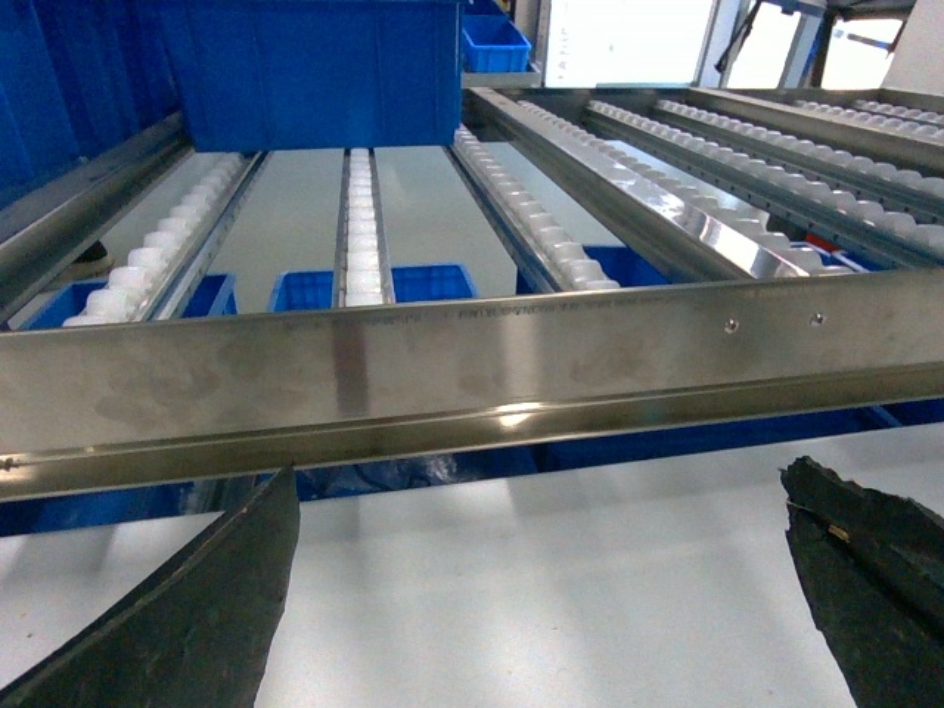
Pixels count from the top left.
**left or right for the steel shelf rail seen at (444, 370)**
left

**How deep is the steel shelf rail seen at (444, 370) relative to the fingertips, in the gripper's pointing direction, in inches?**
~7.5 in

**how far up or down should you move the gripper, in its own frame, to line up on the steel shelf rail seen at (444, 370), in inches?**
down: 3.5 in

